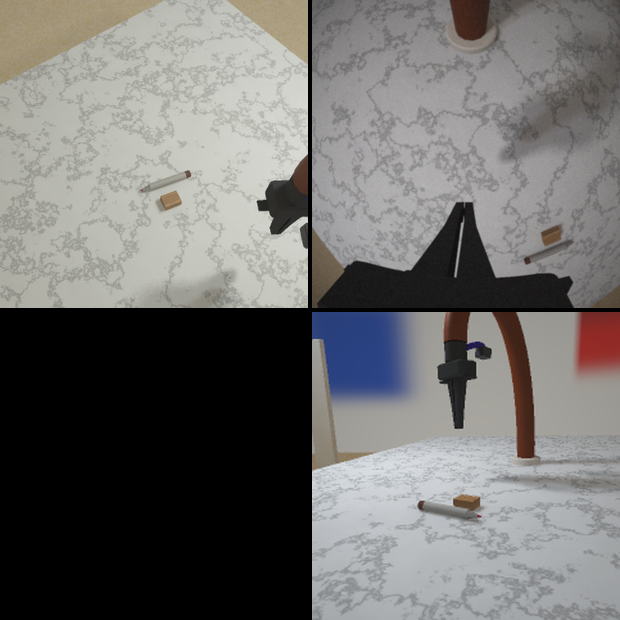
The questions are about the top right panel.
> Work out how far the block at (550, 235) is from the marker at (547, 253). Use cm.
Around 5.0 centimeters.
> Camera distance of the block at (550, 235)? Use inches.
Around 11.5 inches.
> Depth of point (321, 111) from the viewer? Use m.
Around 0.295 meters.
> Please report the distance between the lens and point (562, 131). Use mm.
Around 282 millimeters.
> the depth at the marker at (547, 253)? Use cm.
Around 30.1 centimeters.
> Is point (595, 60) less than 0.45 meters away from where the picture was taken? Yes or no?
Yes.
